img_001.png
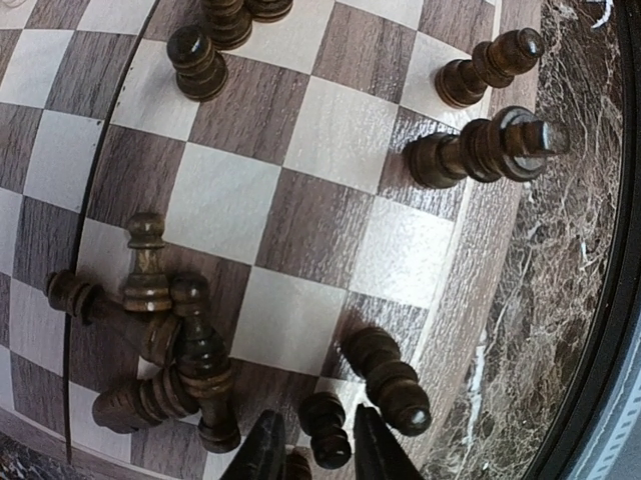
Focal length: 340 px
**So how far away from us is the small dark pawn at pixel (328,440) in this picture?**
8.6 centimeters.

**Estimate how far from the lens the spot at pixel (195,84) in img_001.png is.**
8.5 centimeters.

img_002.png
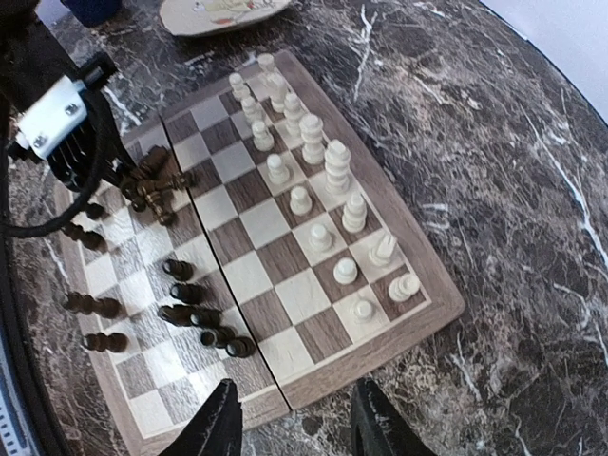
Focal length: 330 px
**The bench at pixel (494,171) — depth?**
26.0 centimeters.

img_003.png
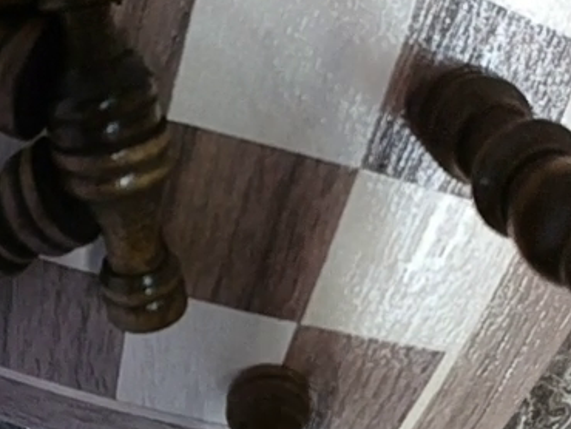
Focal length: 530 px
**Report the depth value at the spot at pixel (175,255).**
8.1 centimeters.

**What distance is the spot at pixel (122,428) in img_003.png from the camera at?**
10.6 centimeters.

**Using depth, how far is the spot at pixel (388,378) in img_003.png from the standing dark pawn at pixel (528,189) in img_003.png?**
6.3 centimeters.

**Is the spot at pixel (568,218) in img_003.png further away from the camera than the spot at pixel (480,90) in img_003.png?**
No.

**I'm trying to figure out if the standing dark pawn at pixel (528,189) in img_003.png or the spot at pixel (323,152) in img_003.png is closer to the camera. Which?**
The standing dark pawn at pixel (528,189) in img_003.png.

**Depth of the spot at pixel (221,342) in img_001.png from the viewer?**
9.4 centimeters.

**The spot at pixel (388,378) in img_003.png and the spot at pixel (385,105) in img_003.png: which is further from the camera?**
The spot at pixel (388,378) in img_003.png.

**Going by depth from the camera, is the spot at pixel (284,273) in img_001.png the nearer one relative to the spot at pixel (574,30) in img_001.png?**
Yes.

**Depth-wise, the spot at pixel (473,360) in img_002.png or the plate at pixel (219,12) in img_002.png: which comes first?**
The spot at pixel (473,360) in img_002.png.

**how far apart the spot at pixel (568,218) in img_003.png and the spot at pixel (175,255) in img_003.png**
5.8 centimeters.

